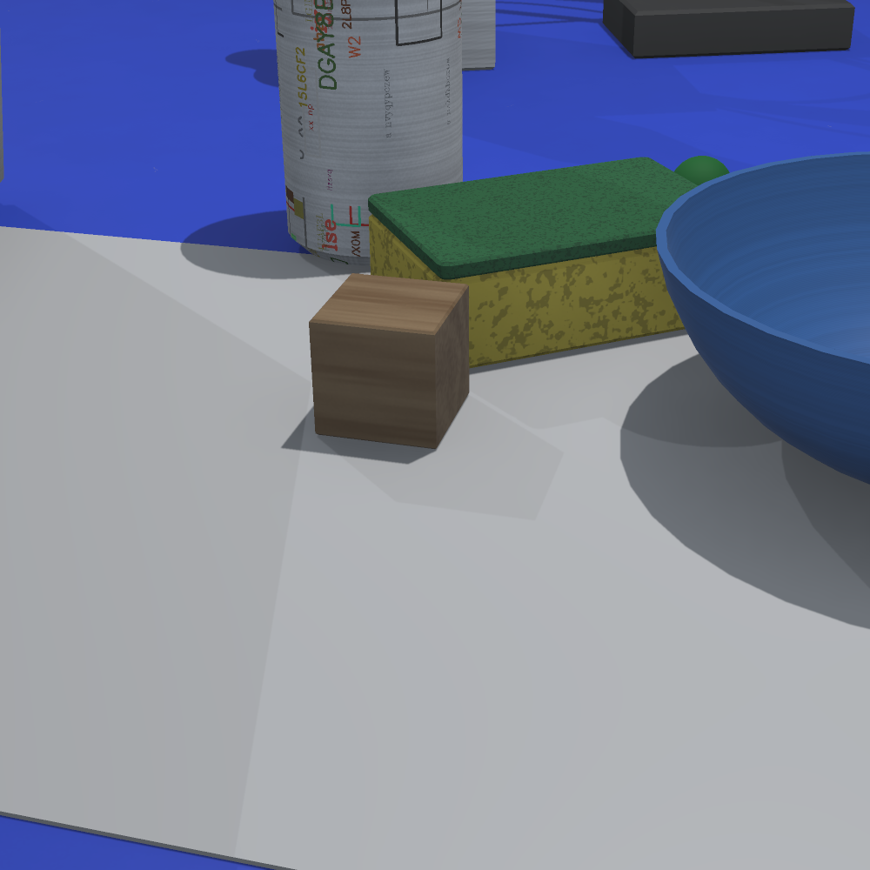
Prompt: If I drew a straight line from the point at column 398, row 765 to the sponge at column 538, row 253, how long would it be?
[A] 21.1 cm
[B] 36.2 cm
[C] 12.3 cm
Response: A

Prompt: Which is the more distant of the point at column 398, row 765 and the cube at column 391, row 359?
[A] the point at column 398, row 765
[B] the cube at column 391, row 359
Response: B

Prompt: When you look at this photo, can you tell me which of the two, the point at column 27, row 279 or the point at column 793, row 251, is positioned farther away from the camera that took it?
[A] the point at column 27, row 279
[B] the point at column 793, row 251
Response: A

Prompt: For this image, determine the depth of the sponge at column 538, row 253.
[A] 93.0 cm
[B] 48.0 cm
Response: B

Prompt: Along the viewing direction, how far away is the point at column 424, row 355?
[A] 90.6 cm
[B] 20.3 cm
[C] 42.9 cm
[D] 9.6 cm
Response: C

Prompt: Range to the point at column 345, row 716?
[A] 33.3 cm
[B] 22.1 cm
Response: A

